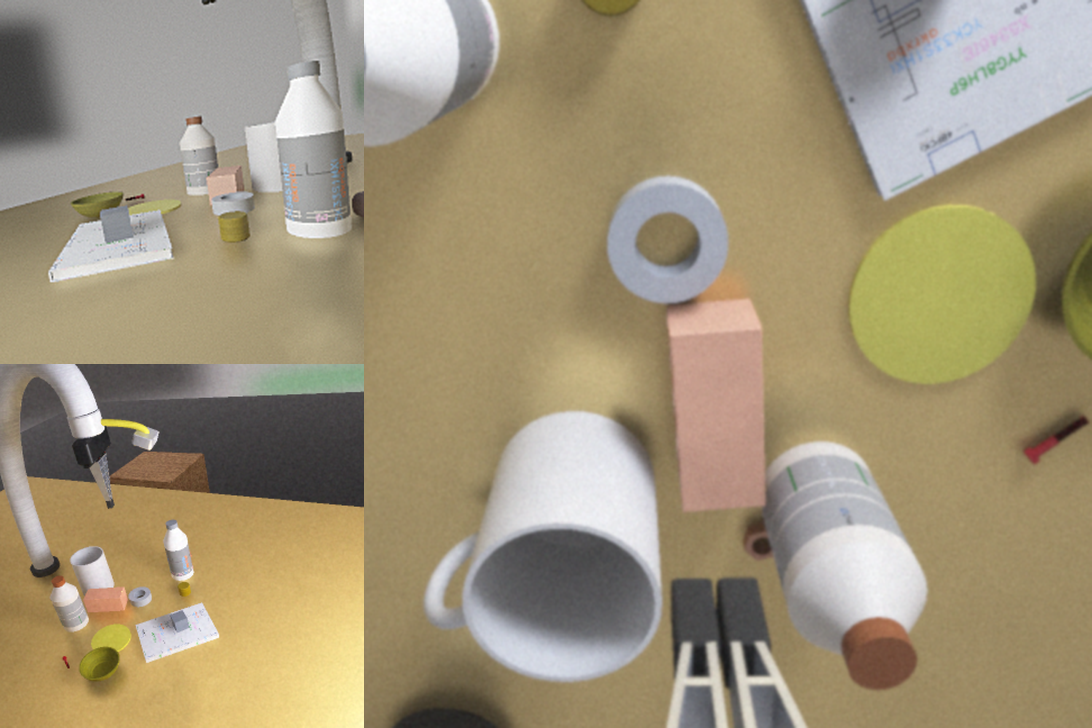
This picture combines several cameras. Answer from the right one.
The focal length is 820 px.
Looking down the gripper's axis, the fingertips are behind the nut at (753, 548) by twenty-seven centimetres.
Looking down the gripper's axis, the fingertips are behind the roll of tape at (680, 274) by twenty-six centimetres.
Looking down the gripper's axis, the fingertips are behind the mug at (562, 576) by twenty-five centimetres.
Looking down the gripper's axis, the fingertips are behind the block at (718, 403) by twenty-four centimetres.
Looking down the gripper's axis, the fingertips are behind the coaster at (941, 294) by twenty-eight centimetres.
